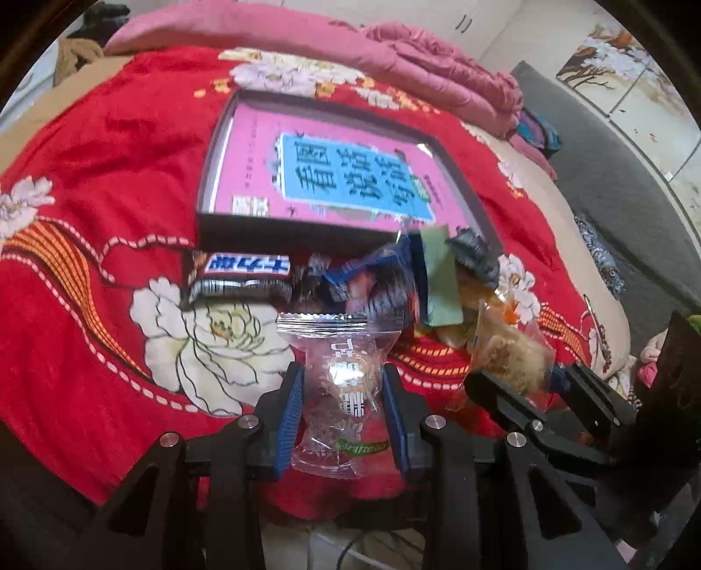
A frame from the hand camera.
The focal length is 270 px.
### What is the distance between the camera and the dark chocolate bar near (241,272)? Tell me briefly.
Maybe 0.156 metres.

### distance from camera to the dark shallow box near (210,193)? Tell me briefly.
Looks like 0.185 metres.

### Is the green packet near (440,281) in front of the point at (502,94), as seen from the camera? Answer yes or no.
Yes.

